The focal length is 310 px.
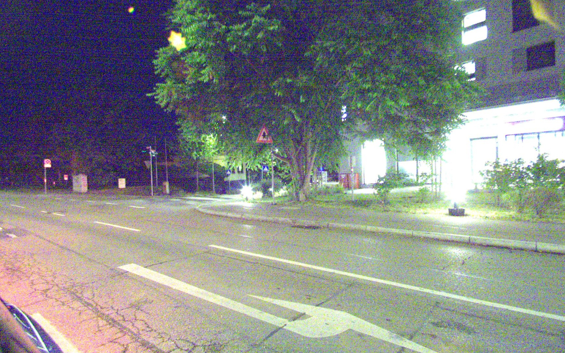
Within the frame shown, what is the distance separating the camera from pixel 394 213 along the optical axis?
30.4 ft

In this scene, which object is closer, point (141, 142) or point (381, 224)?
point (381, 224)

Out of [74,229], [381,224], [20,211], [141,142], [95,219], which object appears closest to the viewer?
[381,224]

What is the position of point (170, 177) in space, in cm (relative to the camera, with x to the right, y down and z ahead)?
(-1532, 15, 4204)

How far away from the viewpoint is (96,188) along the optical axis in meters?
30.9

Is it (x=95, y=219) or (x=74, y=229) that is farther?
(x=95, y=219)

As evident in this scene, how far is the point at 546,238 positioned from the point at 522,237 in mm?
369

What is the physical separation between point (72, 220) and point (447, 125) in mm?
13759

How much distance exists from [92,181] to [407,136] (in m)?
30.1

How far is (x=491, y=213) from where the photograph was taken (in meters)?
8.51

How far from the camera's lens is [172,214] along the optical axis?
12222 millimetres

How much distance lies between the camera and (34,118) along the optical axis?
37.0m

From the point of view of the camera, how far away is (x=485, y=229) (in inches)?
267

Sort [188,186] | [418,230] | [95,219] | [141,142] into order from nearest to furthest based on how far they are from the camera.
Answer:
[418,230] < [95,219] < [141,142] < [188,186]

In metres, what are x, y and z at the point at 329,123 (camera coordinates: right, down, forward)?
(1.56, -1.73, 10.36)

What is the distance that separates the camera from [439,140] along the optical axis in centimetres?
1028

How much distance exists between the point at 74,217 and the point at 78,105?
2329 centimetres

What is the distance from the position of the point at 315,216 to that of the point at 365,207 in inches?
114

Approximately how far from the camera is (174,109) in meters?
11.0

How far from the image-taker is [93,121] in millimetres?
28789

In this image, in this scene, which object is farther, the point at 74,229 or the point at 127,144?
the point at 127,144

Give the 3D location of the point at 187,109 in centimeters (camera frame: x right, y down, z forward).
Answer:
(-354, -242, 1138)

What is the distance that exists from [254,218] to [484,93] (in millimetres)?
7847
